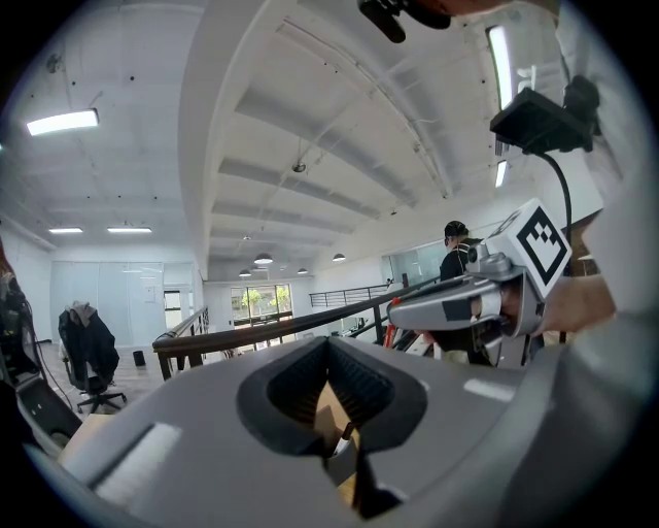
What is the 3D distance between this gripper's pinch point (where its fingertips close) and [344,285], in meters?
5.896

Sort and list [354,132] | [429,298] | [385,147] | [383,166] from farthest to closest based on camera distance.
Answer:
[383,166] > [385,147] > [354,132] > [429,298]

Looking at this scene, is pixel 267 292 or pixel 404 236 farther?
pixel 267 292

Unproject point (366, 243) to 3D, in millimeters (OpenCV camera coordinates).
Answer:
(1454, -691, 5587)

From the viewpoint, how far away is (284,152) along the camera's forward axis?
92.68 inches

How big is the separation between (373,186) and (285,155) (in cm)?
227.8

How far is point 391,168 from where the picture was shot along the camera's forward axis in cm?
299.6

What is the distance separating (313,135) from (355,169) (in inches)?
52.74

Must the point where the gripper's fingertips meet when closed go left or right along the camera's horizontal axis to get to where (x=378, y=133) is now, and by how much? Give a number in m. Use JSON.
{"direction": "right", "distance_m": 0.860}

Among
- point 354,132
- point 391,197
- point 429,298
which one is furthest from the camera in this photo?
point 391,197

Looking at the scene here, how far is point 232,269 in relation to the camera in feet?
17.393

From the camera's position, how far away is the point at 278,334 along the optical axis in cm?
73.6

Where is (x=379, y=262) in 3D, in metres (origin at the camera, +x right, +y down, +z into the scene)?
(1.956, -0.009, 5.569)

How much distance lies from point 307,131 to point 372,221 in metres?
4.094

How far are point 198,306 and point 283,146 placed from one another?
4496 mm

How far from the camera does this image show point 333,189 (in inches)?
143.66

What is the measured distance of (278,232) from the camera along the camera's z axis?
16.158ft

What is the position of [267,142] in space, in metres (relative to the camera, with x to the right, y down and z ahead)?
(-0.963, -1.955, 2.082)

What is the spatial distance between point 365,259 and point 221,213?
4.804 metres

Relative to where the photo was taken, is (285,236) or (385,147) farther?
(285,236)

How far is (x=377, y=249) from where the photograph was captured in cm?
536.7

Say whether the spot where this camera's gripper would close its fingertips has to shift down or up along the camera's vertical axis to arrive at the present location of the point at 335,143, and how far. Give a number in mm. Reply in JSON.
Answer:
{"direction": "up", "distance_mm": 1979}

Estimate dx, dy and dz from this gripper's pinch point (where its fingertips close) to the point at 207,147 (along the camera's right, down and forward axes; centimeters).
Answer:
(-78.1, -80.1, 61.7)

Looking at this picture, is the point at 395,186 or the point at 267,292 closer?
the point at 395,186

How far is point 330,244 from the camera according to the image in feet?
20.485

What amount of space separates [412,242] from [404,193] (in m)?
1.634

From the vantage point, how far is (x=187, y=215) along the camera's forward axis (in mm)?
1333
